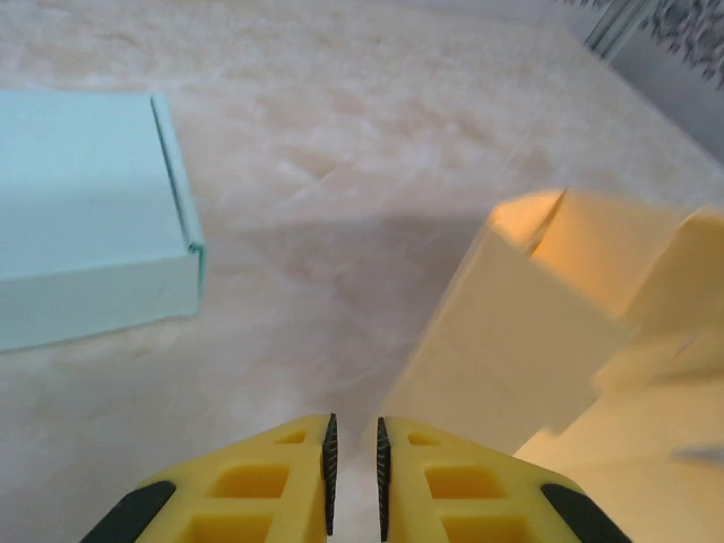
Q: How much distance separates the camera from the spot at pixel [424, 101]?
A: Somewhere near 38.0 cm.
Q: Please report the distance between the lens and the spot at pixel [306, 22].
A: Depth: 40.1 cm.
Q: Can you tell how far the spot at pixel [487, 160] is from the camera?
A: Roughly 35.5 cm.
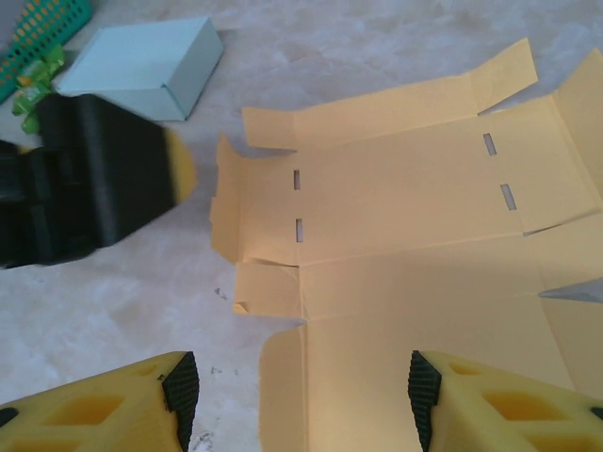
Q: How much distance separates the camera from the spot at pixel [348, 174]?
A: Somewhere near 29.0 cm.
Q: Please report the distance between the lens and the spot at pixel [510, 94].
A: Depth: 26.0 cm.
Q: Can you tell how far the spot at pixel [20, 351] is from the camera?
A: Roughly 29.4 cm.
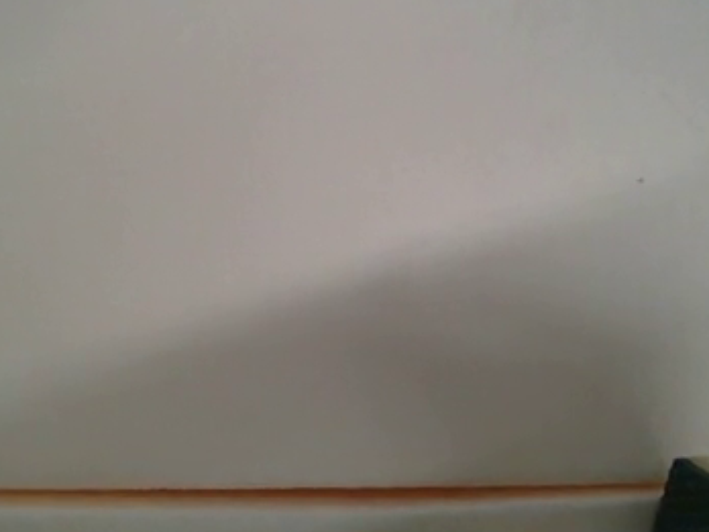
Q: How much distance separates the camera from the spot at pixel [147, 294]?
A: Somewhere near 8.1 cm.
Q: Please report the distance between the lens and the spot at pixel [591, 19].
A: Depth: 10.0 cm.
Q: Can you tell how far the spot at pixel [251, 308] is from the camera?
A: Roughly 8.5 cm.
